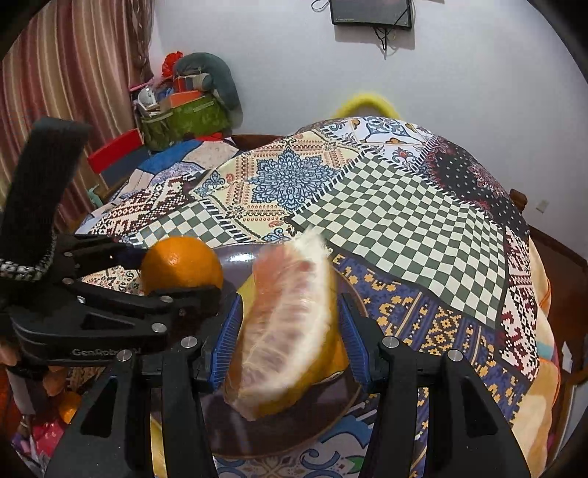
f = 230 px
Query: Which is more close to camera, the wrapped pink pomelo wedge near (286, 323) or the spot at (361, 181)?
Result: wrapped pink pomelo wedge near (286, 323)
